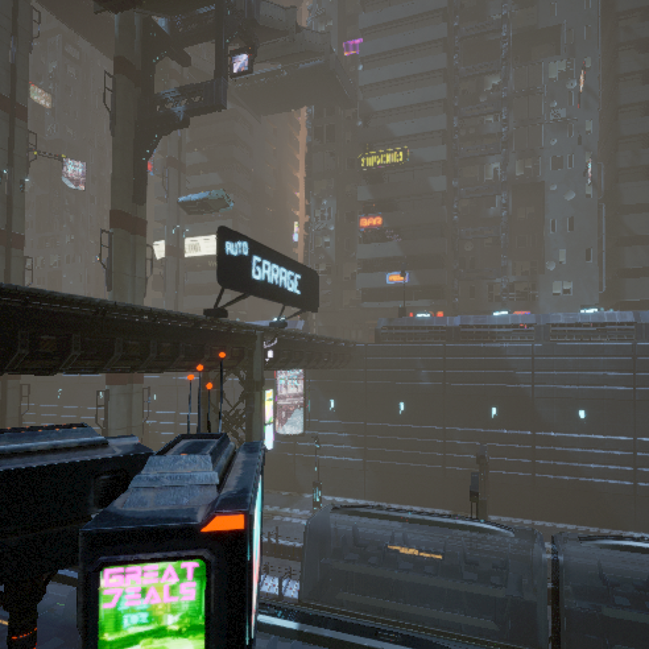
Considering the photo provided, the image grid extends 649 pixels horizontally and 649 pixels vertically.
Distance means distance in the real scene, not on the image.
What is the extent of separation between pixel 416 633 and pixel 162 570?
43.0 ft

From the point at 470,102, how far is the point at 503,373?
99.4ft

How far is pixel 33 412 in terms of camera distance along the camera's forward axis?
46532 mm

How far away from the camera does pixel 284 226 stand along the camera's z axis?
64382mm

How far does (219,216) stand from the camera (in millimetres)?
55295

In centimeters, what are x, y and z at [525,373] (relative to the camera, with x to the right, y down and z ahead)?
(1381, 343, 2748)

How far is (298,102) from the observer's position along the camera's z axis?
155 feet

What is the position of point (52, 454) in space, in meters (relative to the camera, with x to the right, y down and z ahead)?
(-3.15, 1.54, 5.15)

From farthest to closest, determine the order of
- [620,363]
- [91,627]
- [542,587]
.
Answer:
[620,363] > [542,587] > [91,627]

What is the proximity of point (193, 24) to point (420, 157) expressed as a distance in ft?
71.1

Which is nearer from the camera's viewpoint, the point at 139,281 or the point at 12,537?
the point at 12,537

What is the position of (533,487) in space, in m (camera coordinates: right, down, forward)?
(14.34, 11.17, 26.92)

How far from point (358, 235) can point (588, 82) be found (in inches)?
1021

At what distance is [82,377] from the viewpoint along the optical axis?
44.1 metres

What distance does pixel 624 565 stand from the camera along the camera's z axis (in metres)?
20.0

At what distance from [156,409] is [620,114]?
2054 inches

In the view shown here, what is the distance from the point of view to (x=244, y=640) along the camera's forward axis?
3.03 meters

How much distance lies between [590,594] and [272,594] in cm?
1270

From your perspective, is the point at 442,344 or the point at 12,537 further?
the point at 442,344

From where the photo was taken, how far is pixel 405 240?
4176cm

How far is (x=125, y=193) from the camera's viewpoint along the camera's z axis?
26.6m

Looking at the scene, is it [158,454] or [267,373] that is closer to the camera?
[158,454]

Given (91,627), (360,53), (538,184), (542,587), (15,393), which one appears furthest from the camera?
(360,53)
